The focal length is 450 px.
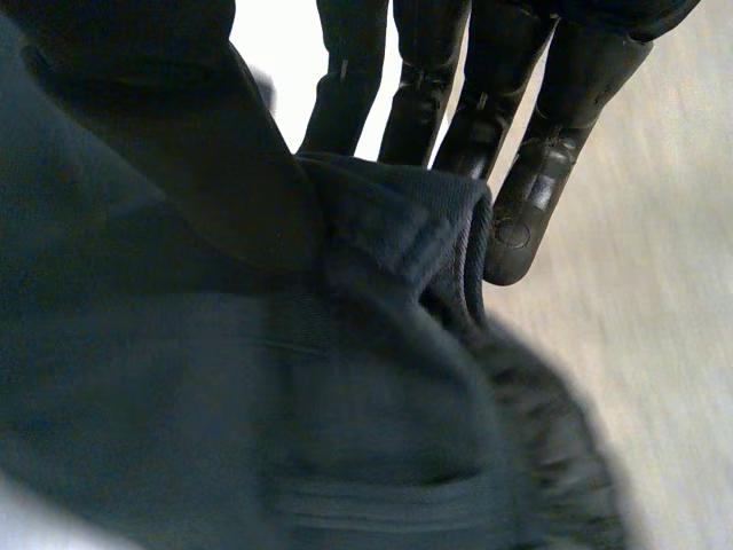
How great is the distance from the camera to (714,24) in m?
0.579

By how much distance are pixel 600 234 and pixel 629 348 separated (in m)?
0.154

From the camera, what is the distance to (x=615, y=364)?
22.19 inches

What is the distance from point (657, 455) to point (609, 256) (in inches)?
9.69

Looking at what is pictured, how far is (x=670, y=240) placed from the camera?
558 millimetres

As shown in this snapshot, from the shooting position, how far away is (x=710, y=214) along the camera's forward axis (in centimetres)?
53.9

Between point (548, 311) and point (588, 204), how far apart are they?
0.519 feet

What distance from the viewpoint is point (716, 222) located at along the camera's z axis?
0.535 m

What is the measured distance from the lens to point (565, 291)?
2.021ft

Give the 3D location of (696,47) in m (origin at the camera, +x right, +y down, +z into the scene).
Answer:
(0.438, -0.293, 0.585)

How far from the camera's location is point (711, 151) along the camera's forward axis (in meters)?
0.552

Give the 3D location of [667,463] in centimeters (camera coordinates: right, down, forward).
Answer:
(35.0, 22.1, 51.3)

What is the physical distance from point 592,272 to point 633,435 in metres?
0.208

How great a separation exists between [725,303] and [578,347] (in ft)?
0.547

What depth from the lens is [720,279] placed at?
521 millimetres

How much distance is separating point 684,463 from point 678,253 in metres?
0.244

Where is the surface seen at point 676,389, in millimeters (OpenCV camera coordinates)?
(367, 138, 523)

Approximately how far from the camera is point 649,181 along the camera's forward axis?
22.99 inches
